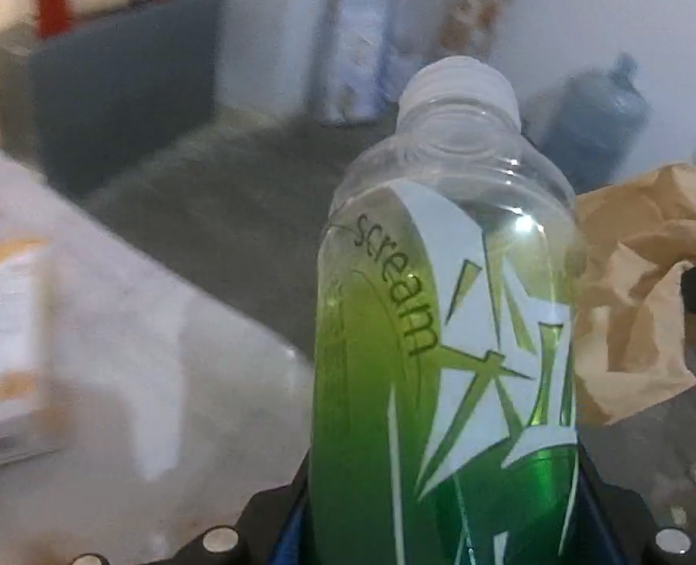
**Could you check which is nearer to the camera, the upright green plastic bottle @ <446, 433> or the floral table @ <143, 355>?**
The upright green plastic bottle.

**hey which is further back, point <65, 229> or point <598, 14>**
That's point <598, 14>.

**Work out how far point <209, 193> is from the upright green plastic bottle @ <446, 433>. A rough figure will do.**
108 cm or so.

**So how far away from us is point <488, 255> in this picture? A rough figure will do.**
8 cm from the camera.

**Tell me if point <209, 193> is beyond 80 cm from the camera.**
yes

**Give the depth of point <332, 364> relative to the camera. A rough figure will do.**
About 8 cm from the camera.

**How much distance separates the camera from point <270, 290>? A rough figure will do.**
Point <270, 290> sits about 89 cm away.

